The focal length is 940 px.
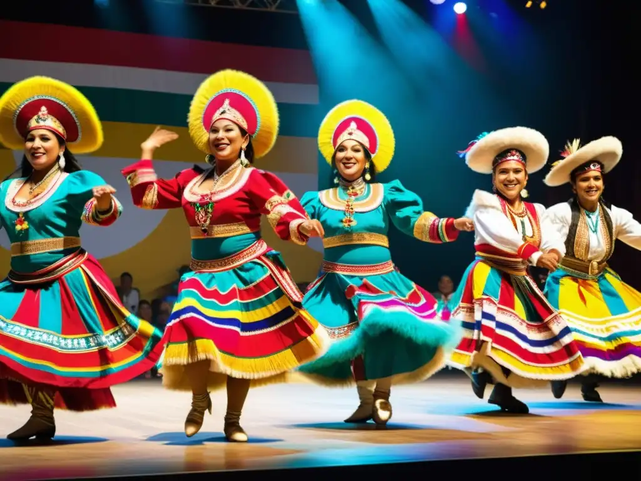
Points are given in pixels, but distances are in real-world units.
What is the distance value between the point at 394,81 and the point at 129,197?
2.64m

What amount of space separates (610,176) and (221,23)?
3.81 meters

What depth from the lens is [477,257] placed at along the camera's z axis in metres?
5.05

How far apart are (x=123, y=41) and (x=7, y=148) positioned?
51.3 inches

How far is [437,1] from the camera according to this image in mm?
8383

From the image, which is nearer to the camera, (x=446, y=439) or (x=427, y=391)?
(x=446, y=439)

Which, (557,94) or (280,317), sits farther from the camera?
(557,94)

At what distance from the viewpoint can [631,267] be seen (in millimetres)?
8781

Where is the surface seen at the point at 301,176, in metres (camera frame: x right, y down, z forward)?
(-0.17, -0.57, 8.41)

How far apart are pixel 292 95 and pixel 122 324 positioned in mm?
4739

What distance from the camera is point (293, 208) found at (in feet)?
12.8

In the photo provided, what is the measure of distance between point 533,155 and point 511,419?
1464 millimetres

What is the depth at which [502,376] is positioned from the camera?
4.84 meters

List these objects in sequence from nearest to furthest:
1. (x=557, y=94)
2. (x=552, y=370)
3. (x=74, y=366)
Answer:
(x=74, y=366) → (x=552, y=370) → (x=557, y=94)

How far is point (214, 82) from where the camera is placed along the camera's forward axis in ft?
13.6

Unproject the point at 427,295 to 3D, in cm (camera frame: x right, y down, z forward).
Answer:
(53, 27, 467)

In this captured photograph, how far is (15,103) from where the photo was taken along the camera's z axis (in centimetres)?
412

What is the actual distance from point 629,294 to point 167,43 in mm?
4437

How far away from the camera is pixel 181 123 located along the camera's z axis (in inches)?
321

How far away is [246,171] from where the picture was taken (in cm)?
400

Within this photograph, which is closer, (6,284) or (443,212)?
(6,284)

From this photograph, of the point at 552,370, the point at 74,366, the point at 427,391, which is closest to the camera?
the point at 74,366

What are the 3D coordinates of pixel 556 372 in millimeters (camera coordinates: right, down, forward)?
(1209, 676, 4824)
